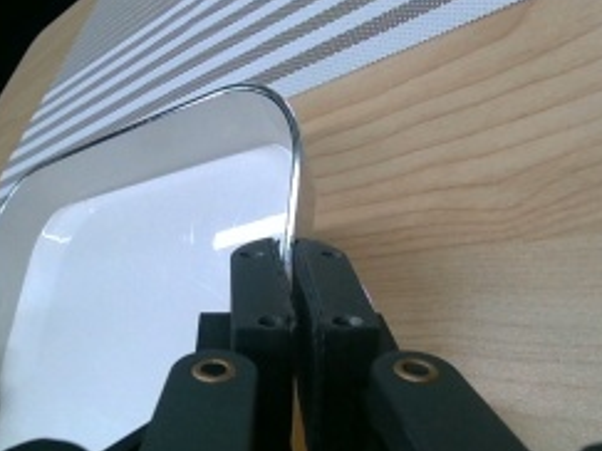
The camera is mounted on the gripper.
From where the picture was taken, the point at (125, 315) is about 17.1 cm away.
Of the point at (573, 154) and the point at (303, 358), the one nearer the lens is the point at (303, 358).
The distance of the point at (303, 358) from the point at (253, 102) is about 9.7 cm.
The real-world distance between the point at (457, 231) and the point at (573, 154) is approximately 3.2 cm.
The segment joining the point at (125, 315) and the point at (528, 135) has a length of 13.0 cm.
Of the point at (253, 102) and the point at (152, 187), the one sitting further away is the point at (152, 187).
